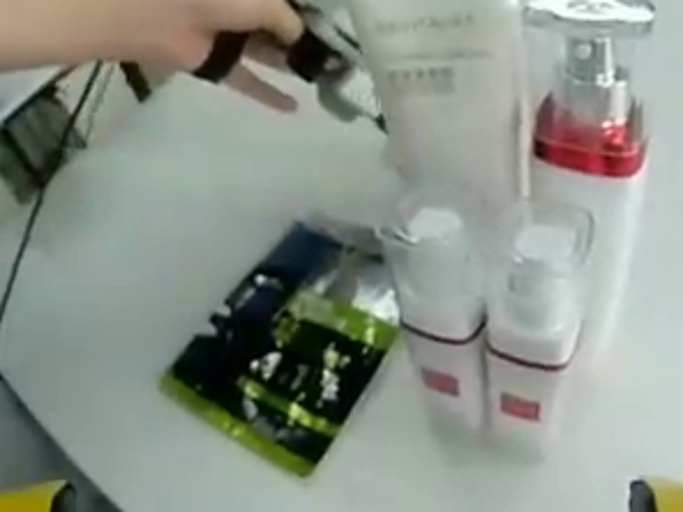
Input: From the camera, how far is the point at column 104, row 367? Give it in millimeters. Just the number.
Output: 300
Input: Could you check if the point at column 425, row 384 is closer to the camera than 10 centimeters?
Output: No.
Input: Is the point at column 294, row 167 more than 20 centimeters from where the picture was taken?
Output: Yes.
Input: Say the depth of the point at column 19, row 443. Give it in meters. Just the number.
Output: 0.272
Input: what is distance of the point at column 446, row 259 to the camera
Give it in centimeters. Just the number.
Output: 13.8
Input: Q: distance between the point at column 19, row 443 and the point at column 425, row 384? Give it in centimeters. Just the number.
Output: 28.7
